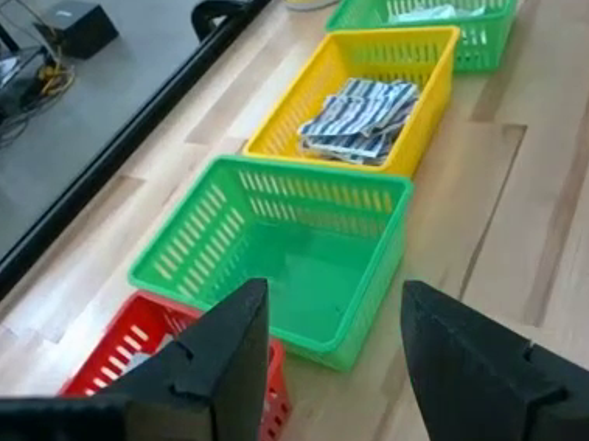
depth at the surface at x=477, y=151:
360 millimetres
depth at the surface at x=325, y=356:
249 millimetres
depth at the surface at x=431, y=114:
357 millimetres
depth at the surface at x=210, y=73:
574 millimetres
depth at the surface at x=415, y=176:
365 millimetres
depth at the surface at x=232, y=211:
374 millimetres
